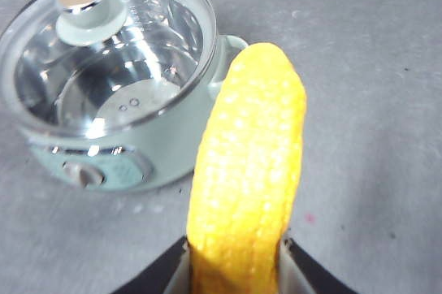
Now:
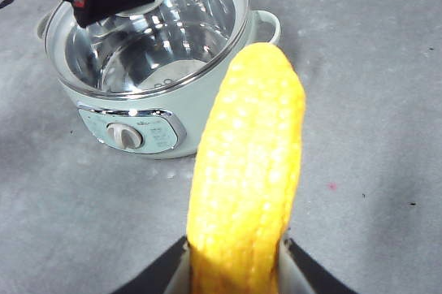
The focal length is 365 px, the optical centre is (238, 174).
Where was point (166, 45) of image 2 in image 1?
[127, 66]
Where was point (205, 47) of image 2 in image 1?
[172, 69]
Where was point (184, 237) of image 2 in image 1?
on the gripper
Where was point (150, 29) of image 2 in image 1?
[110, 50]
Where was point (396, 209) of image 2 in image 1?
[376, 243]
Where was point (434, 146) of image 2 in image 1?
[412, 174]
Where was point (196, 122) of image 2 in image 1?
[164, 156]
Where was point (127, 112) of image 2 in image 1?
[86, 151]
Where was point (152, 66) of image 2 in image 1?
[113, 88]
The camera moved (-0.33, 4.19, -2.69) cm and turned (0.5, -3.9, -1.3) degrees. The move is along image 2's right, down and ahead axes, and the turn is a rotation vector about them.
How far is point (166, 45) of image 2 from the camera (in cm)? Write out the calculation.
Match in image 1: (127, 66)
Lens distortion: small
Without the rotation = (127, 66) rotated by (-0.5, 3.9, 1.3) degrees = (156, 69)
Disparity in y = 69 − 45 = 24 px
Pixels from centre = 69 − 174 = -105 px
Depth = (focal length × move down − pixels from centre × move ahead) / disparity = (365 × 4.19 − (-105) × (-2.69)) / 24 = (1529.35 − 282.45) / 24 = 1246.9 / 24 = 52.0 cm
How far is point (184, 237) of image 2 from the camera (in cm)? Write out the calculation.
Match in image 1: it moves with the camera, so can't triangulate
Estimated depth ≈ 12.6 cm
